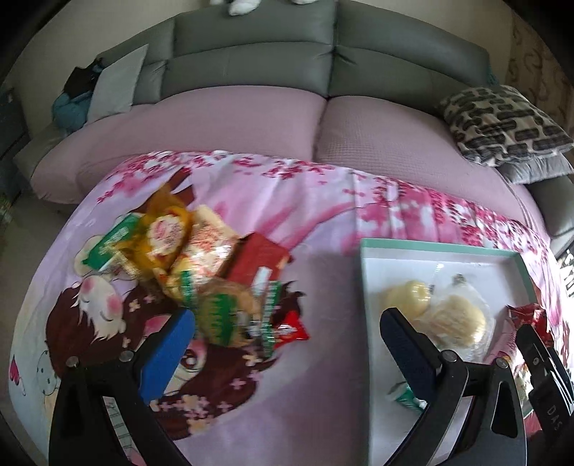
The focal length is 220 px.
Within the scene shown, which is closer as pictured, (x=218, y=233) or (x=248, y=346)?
(x=248, y=346)

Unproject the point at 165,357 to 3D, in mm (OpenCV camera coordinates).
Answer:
(-49, 45, 71)

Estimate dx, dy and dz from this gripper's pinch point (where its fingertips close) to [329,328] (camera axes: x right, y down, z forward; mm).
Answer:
(38, 37, 51)

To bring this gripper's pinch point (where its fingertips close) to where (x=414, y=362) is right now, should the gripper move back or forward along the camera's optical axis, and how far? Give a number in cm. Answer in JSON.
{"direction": "back", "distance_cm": 6.1}

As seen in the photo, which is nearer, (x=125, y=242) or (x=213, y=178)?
(x=125, y=242)

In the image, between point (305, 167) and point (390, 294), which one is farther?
point (305, 167)

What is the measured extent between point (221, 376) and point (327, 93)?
93.8 cm

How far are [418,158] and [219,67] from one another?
2.698ft

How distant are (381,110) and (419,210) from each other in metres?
0.461

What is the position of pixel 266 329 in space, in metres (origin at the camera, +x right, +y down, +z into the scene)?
(-0.015, 0.065, 0.165)

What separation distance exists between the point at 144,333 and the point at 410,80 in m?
1.028

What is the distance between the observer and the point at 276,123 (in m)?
0.456

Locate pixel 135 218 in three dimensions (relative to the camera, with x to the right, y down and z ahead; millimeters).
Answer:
(-160, -30, 193)

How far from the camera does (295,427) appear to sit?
0.131 m

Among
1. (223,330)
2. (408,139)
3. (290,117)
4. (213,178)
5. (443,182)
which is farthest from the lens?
(290,117)

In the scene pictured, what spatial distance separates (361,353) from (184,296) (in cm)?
15.7

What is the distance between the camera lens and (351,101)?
59.6 cm

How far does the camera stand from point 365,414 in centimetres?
13.0

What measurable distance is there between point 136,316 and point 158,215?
107mm

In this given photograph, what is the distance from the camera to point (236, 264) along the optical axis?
190 millimetres

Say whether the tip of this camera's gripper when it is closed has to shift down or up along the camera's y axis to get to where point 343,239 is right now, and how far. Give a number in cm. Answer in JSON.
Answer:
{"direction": "up", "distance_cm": 4.2}

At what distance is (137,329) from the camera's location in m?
0.172

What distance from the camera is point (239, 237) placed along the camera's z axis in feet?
0.784

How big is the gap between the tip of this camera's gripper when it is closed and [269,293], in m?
0.033

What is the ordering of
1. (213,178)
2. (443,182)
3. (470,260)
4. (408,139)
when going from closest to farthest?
(470,260) → (213,178) → (443,182) → (408,139)

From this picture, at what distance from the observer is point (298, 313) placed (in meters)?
0.191

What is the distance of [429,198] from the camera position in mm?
285
